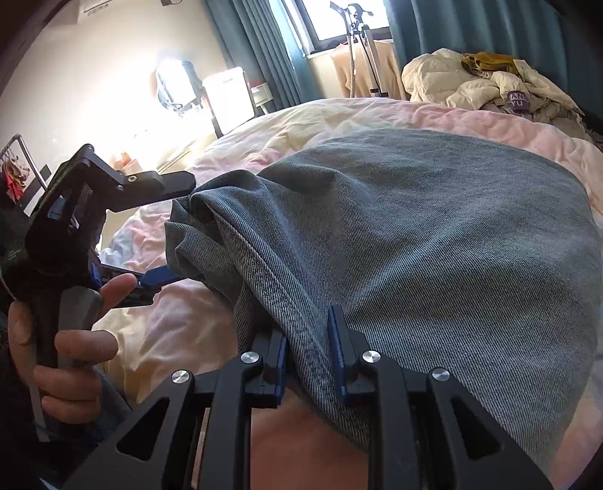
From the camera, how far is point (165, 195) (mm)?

The camera sees point (165, 195) at a depth of 108 mm.

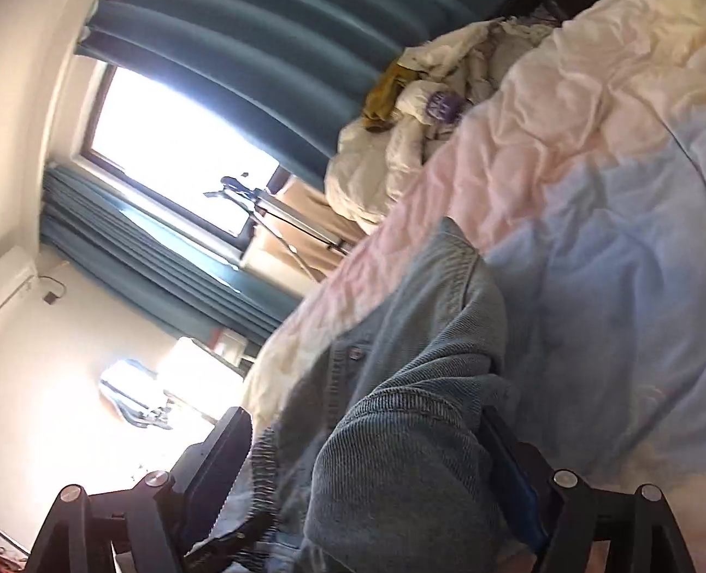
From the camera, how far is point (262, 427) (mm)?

The camera sees point (262, 427) at a depth of 499 mm.

